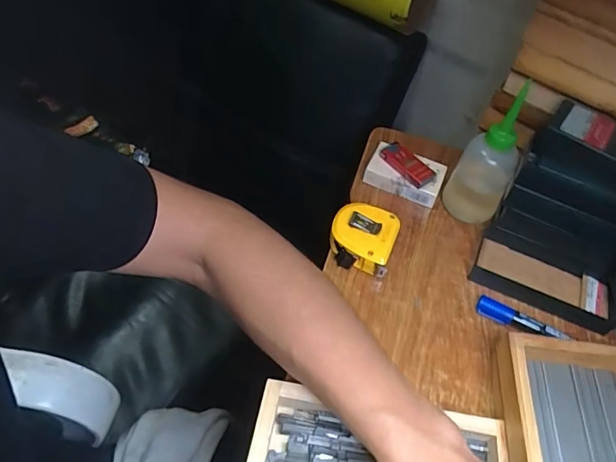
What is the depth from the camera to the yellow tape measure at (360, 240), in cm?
47.7
